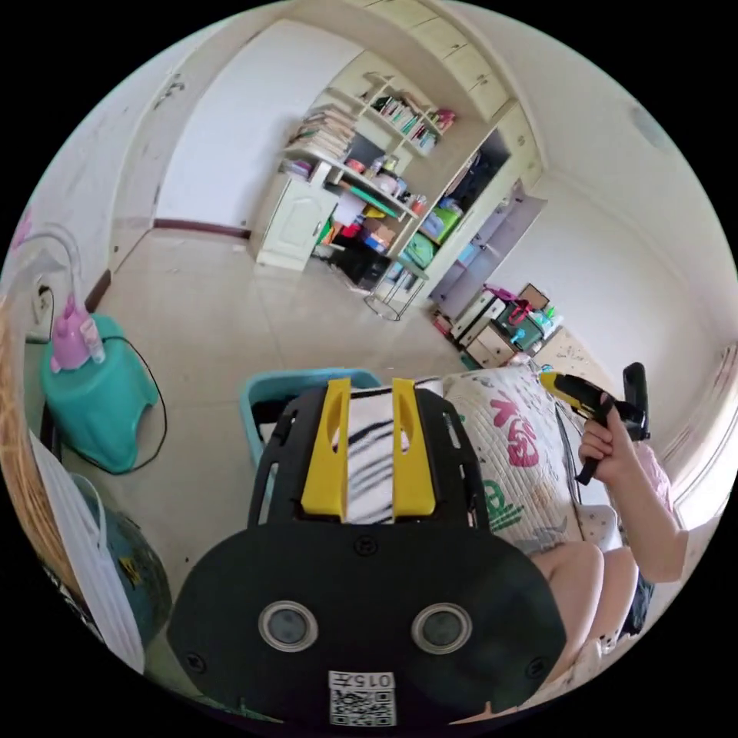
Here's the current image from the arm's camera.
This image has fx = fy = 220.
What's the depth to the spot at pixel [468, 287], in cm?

312.9

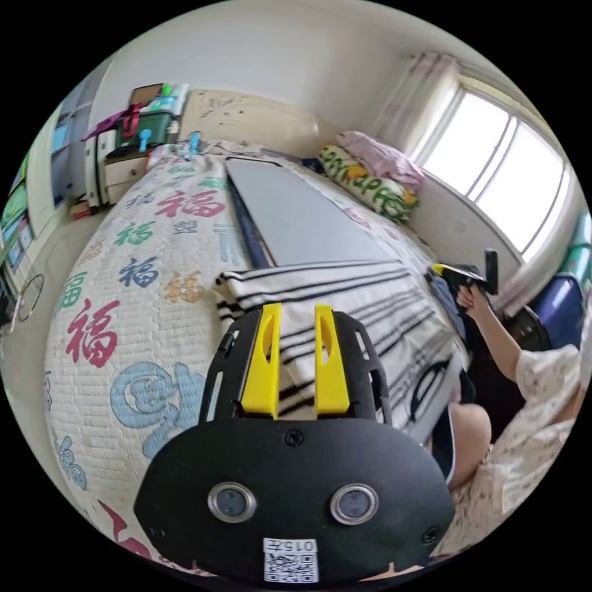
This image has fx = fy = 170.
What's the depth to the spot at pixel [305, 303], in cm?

35.4

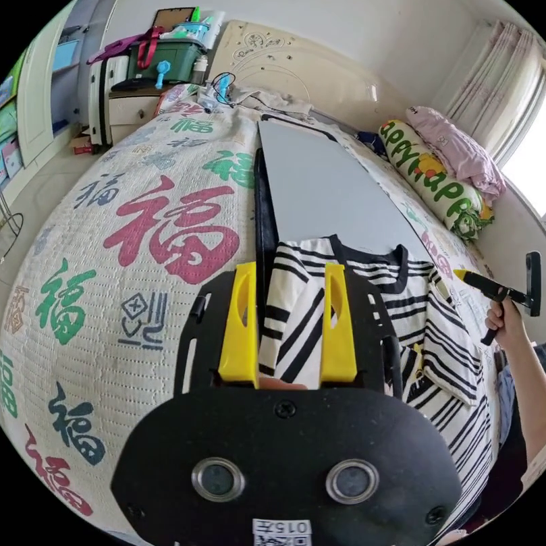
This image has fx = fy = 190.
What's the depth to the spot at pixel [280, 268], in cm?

28.0

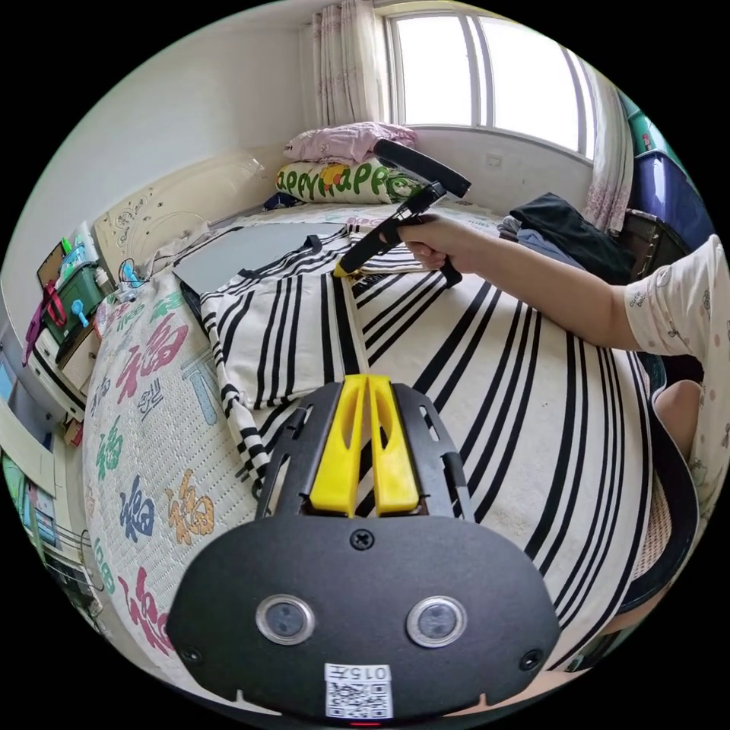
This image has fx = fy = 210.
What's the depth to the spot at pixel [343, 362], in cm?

26.0

